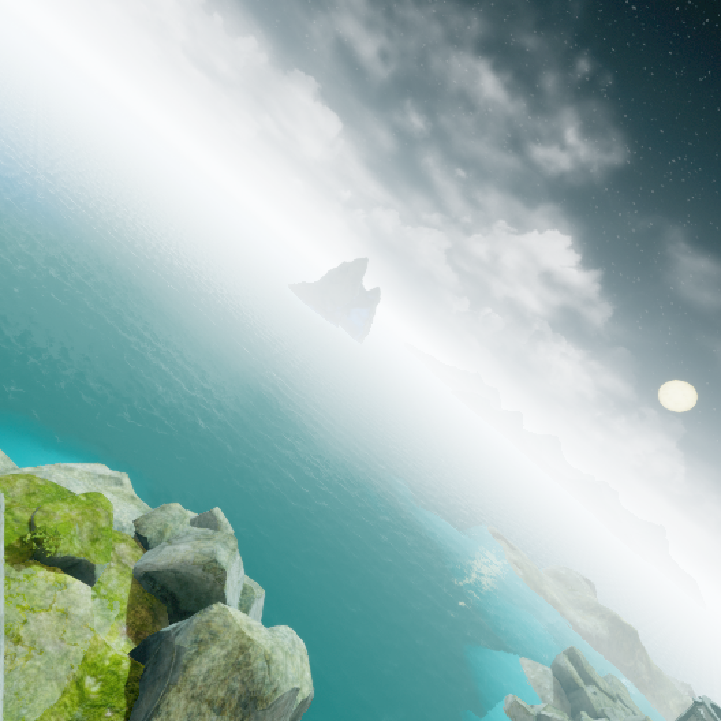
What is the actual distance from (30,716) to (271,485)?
43.3 meters

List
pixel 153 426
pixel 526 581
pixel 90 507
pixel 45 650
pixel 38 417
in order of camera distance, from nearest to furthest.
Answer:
pixel 45 650 < pixel 90 507 < pixel 38 417 < pixel 153 426 < pixel 526 581

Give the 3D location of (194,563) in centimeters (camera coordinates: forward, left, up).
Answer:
(1711, 651, -792)

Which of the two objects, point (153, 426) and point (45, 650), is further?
point (153, 426)

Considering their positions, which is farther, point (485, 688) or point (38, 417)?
point (485, 688)

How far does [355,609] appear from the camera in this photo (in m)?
56.9

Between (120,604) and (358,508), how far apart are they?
55452 mm

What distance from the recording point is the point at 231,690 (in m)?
12.5

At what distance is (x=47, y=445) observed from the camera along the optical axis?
30757 mm

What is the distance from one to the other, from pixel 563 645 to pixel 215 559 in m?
79.8

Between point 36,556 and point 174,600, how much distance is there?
555 cm

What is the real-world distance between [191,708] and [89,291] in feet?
212

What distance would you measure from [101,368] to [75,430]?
1540 centimetres

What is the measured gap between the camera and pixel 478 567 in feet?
252

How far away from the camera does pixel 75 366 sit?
149 feet

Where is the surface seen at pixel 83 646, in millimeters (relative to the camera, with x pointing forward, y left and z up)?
(12672, 8040, -8297)

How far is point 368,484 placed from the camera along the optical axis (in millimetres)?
77080

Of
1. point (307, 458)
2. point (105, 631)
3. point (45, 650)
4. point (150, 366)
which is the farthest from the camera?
point (307, 458)

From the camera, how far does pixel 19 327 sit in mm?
46907

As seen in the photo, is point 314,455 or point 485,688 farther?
point 314,455

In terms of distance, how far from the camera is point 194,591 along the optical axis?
56.0ft

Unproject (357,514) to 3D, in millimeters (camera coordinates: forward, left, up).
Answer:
(67438, 672, -23392)

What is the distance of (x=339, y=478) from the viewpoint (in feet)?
241
